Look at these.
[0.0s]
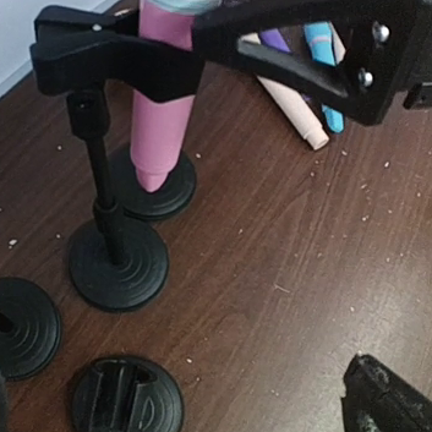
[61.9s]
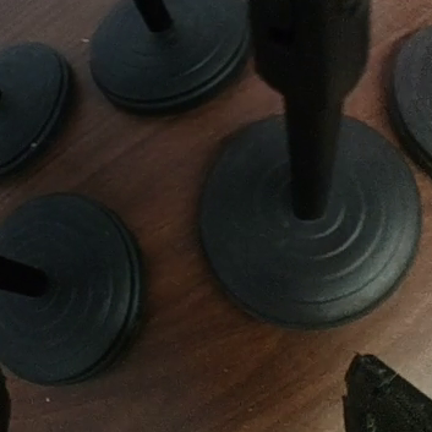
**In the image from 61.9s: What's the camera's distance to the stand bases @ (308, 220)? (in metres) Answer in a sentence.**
Its depth is about 0.182 m.

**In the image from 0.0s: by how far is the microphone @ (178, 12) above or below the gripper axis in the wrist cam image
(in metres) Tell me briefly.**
Target offset 0.080 m up.

